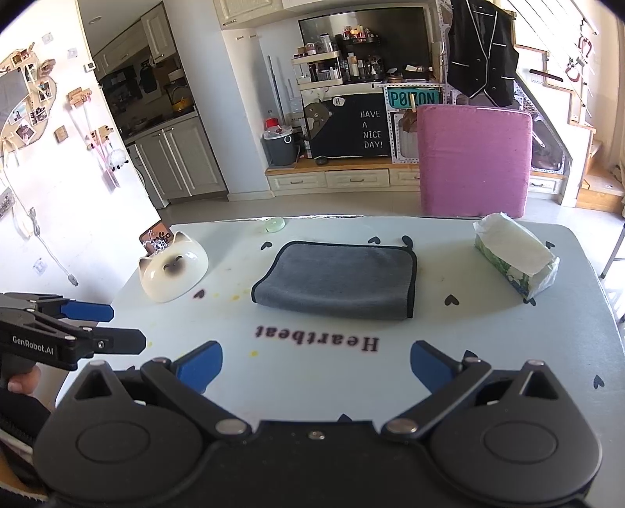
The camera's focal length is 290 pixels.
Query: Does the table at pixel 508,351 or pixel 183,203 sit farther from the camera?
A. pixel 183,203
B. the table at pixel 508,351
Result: A.
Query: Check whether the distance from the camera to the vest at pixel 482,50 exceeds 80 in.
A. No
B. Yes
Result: A.
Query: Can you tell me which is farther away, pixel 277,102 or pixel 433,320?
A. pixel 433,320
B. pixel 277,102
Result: B.
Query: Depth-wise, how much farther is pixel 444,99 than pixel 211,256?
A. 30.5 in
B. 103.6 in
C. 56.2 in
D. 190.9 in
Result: A.
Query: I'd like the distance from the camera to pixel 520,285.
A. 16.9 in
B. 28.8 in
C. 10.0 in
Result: A.
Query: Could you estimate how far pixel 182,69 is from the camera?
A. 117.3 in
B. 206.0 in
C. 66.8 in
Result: C.
